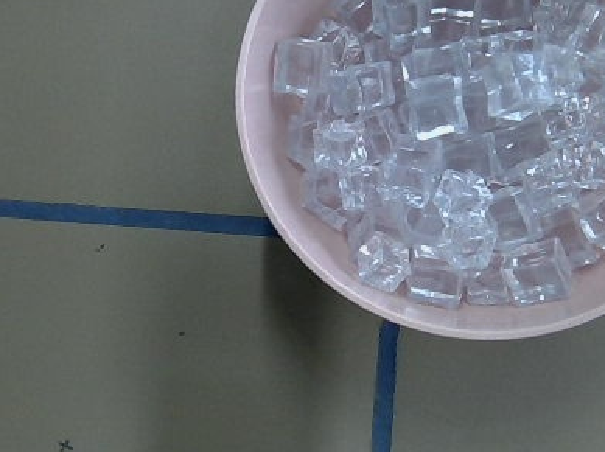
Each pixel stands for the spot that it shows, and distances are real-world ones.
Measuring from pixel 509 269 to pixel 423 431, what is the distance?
0.343 ft

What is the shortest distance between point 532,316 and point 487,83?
0.11 meters

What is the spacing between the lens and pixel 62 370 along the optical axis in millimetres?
392

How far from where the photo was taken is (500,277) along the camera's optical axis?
32.1 centimetres

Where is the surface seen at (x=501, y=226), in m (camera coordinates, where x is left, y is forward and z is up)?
(-0.089, 0.320, 0.000)

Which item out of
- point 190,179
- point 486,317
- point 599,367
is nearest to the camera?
point 486,317

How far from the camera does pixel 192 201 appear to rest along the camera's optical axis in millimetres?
397

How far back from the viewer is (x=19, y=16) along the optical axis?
421 millimetres

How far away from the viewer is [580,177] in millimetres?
319

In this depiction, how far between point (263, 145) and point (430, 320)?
0.344 feet

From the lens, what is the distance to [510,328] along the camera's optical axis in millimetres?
285

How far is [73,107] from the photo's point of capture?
41.1cm

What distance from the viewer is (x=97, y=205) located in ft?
1.32

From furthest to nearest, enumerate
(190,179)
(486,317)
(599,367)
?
(190,179)
(599,367)
(486,317)

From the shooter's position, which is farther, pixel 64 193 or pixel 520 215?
pixel 64 193

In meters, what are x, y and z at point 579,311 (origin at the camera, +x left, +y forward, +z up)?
(-0.111, 0.284, -0.034)

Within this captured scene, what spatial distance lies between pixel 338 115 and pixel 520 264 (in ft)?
0.35

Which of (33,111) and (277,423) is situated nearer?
(277,423)

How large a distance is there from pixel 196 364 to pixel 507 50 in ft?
0.73

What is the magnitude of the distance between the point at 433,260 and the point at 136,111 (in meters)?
0.19

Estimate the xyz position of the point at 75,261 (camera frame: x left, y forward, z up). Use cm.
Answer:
(12.5, 39.9, -2.0)

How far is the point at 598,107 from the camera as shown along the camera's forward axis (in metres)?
0.32

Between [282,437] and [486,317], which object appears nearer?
[486,317]
